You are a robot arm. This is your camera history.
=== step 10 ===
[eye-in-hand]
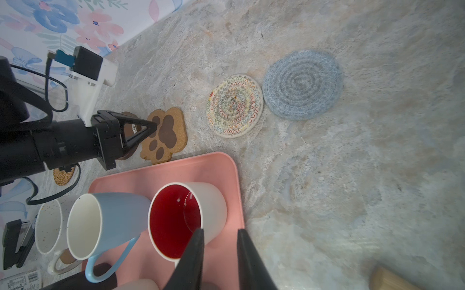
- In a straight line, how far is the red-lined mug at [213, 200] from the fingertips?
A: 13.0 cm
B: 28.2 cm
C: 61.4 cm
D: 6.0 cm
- A
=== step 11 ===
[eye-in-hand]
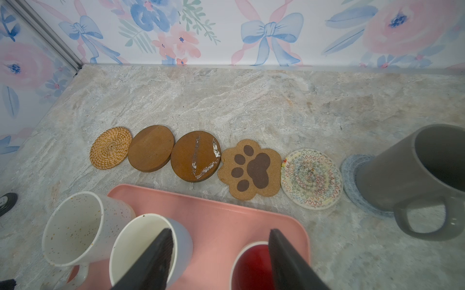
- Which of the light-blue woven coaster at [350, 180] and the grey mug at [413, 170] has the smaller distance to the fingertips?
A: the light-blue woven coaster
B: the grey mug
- B
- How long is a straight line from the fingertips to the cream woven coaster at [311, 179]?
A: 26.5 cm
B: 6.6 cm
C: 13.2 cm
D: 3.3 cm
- A
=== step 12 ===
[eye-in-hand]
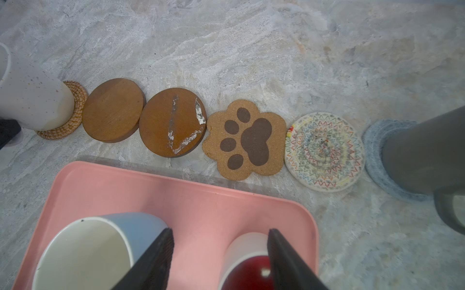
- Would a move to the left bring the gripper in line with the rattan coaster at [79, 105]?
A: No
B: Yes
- B
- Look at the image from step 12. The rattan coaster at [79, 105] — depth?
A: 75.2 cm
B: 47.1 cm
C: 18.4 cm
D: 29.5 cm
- D
